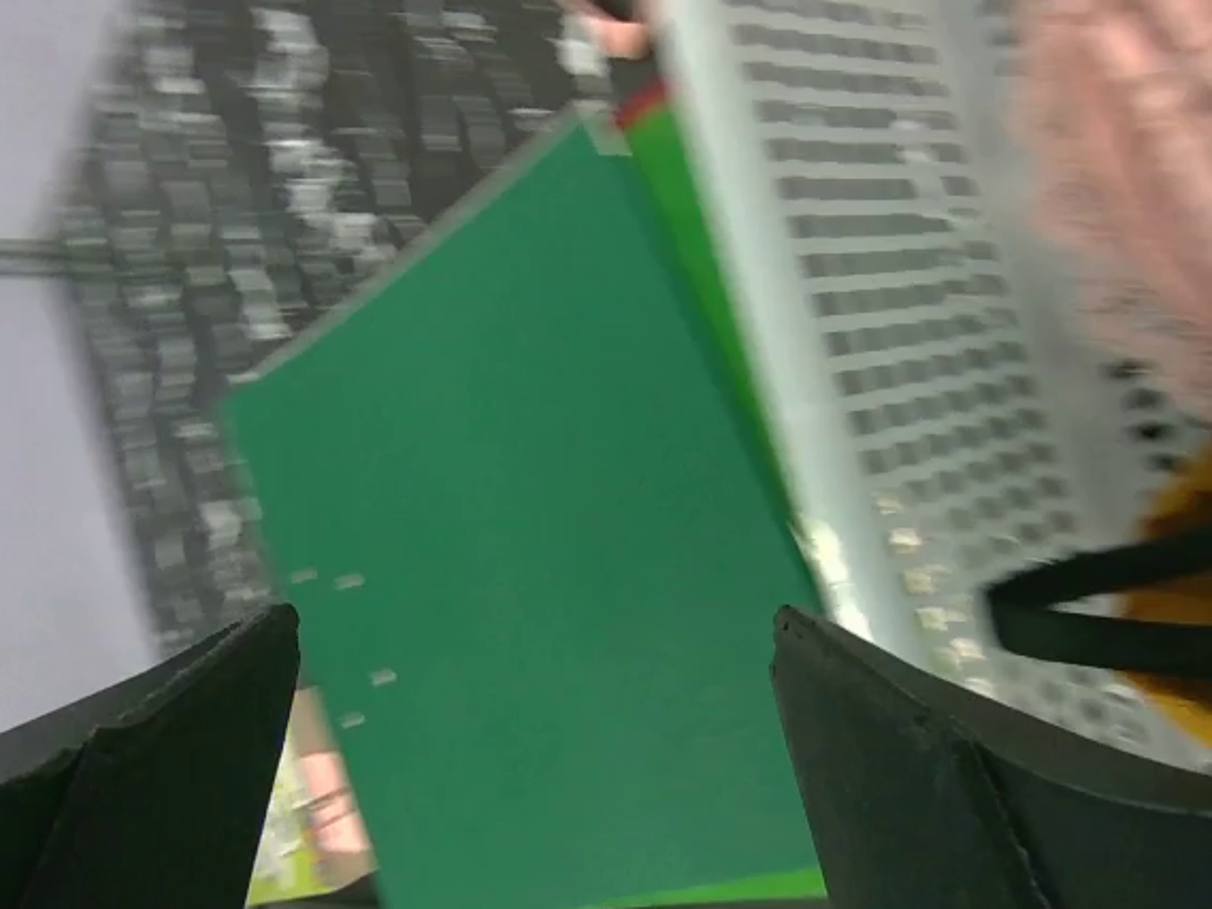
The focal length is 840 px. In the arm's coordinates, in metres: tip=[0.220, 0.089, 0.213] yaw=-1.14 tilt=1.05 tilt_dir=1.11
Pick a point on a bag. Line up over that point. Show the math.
Bag: at (1157, 643)
Spot straight below the gripper: (966, 524)
Error right in the image ≈ 0.071 m
Error up in the image ≈ -0.012 m
Image right, in the arm's axes = (cos(yaw), sin(yaw)) = (cos(-1.14), sin(-1.14)) = (0.418, -0.909)
Image up, in the arm's axes = (-sin(yaw), cos(yaw)) = (0.909, 0.418)
Move = error right * image right + error up * image up = 0.071 * (0.418, -0.909) + (-0.012) * (0.909, 0.418) = (0.019, -0.070) m
New position = tip + move = (0.220, 0.089) + (0.019, -0.070) = (0.239, 0.019) m
Length of the move = sqrt(0.019^2 + (-0.070)^2) = 0.073 m
Already lined up (within 0.02 m)? 0.073 >= 0.02, so no
